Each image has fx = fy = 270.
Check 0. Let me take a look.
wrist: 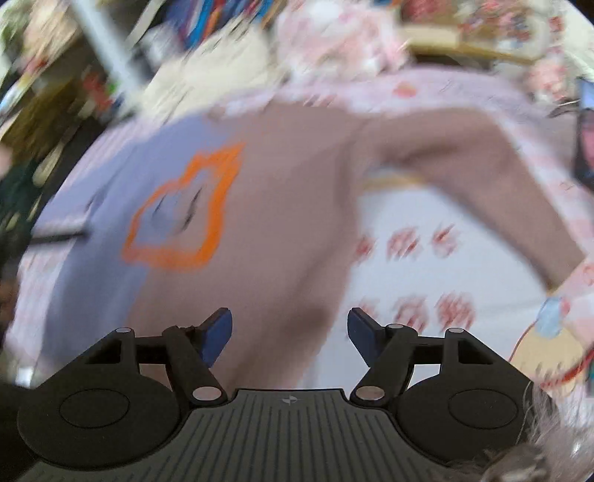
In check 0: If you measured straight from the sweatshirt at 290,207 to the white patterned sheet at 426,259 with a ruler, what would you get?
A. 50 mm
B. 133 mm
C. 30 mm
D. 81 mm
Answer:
B
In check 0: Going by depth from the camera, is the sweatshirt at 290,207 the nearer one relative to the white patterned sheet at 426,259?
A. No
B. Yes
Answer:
A
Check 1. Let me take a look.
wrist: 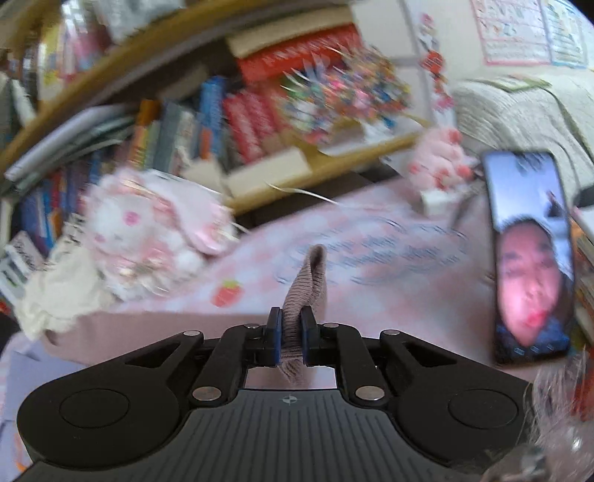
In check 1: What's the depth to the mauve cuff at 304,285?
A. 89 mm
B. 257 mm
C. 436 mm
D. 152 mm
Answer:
D
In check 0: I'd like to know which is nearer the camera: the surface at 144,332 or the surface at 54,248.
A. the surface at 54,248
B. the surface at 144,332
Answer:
B
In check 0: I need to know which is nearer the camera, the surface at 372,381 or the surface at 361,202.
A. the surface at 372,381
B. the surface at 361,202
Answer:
A
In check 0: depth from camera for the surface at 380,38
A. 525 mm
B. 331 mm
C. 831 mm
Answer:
B
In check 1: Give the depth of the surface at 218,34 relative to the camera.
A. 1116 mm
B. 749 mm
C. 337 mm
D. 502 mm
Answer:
C
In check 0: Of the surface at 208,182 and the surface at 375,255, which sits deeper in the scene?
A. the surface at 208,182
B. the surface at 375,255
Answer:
A
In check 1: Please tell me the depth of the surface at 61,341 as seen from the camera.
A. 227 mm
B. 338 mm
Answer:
B
